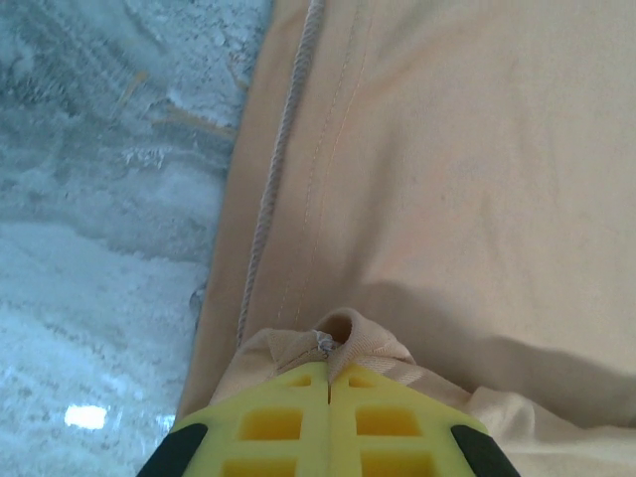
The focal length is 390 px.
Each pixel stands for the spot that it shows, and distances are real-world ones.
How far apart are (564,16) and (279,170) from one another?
0.425ft

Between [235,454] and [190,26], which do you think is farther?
[190,26]

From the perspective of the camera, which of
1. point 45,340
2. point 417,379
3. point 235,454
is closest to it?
point 235,454

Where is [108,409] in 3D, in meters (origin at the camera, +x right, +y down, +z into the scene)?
(-0.069, 0.055, 0.125)

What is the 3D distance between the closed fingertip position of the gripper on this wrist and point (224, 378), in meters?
0.04

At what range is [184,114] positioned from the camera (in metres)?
0.12

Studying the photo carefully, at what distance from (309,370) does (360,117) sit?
8.9 centimetres

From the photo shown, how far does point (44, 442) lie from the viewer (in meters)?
0.12

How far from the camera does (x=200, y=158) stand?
0.408 ft

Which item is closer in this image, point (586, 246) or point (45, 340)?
point (45, 340)

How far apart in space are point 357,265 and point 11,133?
0.373 feet

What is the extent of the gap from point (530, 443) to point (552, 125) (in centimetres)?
12.8

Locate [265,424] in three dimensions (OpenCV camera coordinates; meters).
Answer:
(-0.011, 0.035, 0.073)

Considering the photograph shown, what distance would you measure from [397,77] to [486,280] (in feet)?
0.28

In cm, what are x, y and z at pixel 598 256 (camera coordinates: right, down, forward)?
(11.9, 0.8, 16.7)

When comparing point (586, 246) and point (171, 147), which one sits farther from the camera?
point (586, 246)

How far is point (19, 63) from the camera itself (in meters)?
0.11

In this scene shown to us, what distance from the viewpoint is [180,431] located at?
0.204 feet

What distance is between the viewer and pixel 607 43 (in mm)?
158

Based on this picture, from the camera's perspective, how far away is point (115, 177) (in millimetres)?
119

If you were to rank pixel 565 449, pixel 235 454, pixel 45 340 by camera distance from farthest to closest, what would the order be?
pixel 565 449
pixel 45 340
pixel 235 454

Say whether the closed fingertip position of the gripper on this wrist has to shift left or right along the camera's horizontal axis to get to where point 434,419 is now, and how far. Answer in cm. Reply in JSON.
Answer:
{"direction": "right", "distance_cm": 1.7}

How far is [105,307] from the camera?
4.80 inches

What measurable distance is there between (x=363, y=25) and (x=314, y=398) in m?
0.12

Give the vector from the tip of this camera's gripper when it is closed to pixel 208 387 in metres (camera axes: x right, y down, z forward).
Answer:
(-0.040, 0.015, 0.037)

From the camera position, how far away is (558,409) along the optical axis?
16.9cm

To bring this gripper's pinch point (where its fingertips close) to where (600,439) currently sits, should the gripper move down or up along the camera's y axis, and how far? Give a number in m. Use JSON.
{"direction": "down", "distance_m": 0.051}
